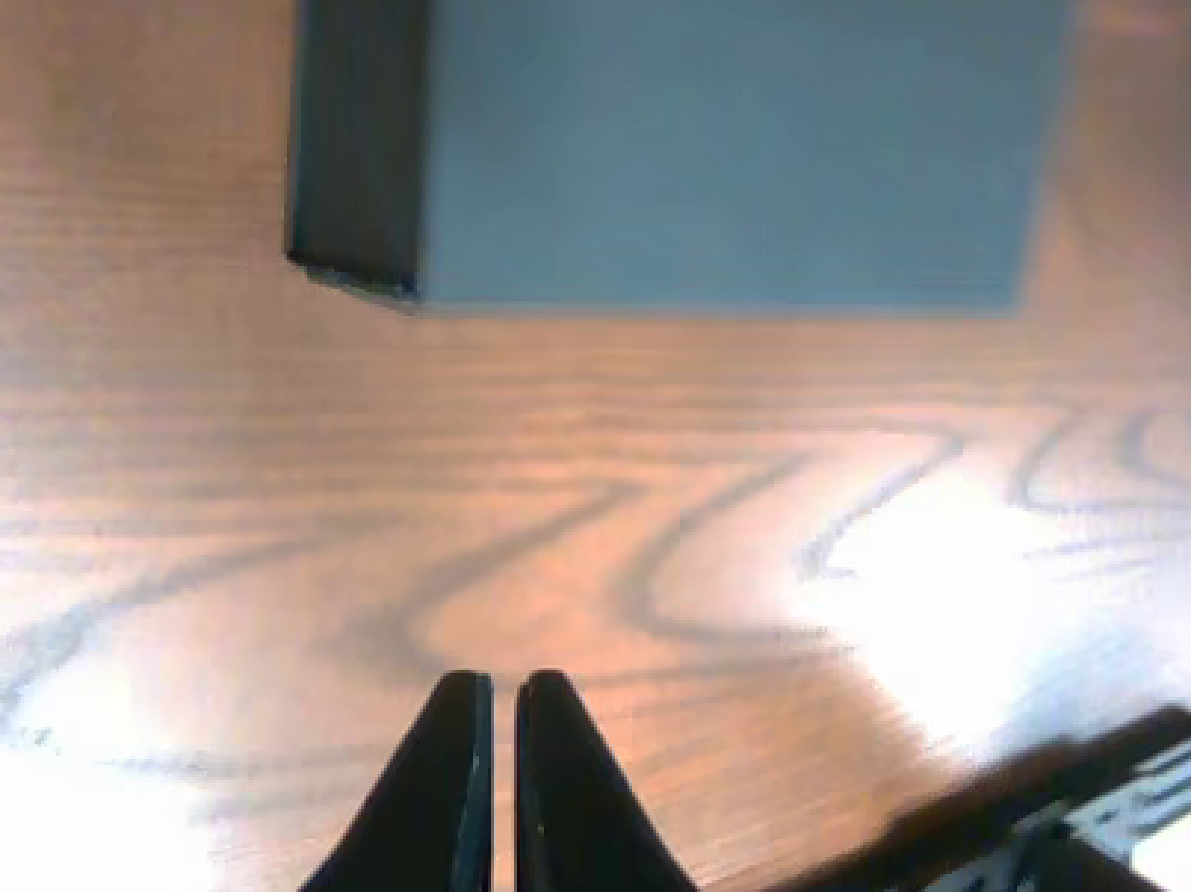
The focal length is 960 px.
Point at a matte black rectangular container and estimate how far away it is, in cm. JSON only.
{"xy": [678, 87], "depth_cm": 21.6}
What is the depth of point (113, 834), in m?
0.27
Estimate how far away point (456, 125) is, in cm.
19.3
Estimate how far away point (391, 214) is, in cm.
20.7
